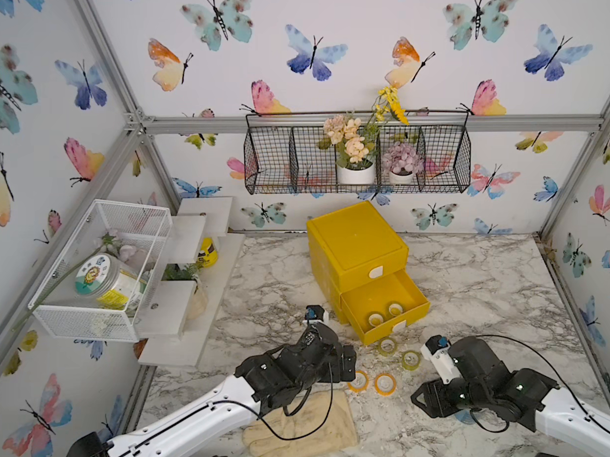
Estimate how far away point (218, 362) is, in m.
0.956
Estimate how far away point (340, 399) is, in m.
0.878
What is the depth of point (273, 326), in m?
1.023
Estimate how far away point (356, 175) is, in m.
0.941
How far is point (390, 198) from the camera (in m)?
1.181
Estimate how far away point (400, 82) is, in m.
0.906
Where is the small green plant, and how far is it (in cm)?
(171, 272), 97.5 cm
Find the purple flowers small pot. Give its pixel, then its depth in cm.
(401, 160), 88.7 cm
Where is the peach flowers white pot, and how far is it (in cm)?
(351, 139), 81.9 cm
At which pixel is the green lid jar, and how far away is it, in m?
(100, 273), 0.643 m
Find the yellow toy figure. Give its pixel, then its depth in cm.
(210, 255), 109.5 cm
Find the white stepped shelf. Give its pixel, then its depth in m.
(179, 320), 0.840 m
